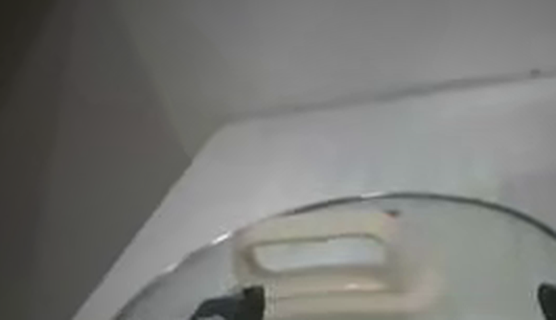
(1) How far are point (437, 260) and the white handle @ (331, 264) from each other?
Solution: 8.4 cm
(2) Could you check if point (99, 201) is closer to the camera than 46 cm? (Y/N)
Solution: N
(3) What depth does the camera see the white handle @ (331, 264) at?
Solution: 34.9 cm
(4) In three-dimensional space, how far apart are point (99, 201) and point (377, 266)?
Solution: 51.5 cm
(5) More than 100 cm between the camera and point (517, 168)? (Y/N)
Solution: N
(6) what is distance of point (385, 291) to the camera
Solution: 33.7 cm
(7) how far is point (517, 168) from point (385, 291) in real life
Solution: 19.7 cm
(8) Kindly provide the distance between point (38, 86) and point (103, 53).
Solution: 8.4 cm
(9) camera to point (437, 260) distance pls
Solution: 39.9 cm
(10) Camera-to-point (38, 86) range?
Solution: 75.3 cm
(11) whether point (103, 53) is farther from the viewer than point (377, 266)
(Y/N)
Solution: Y
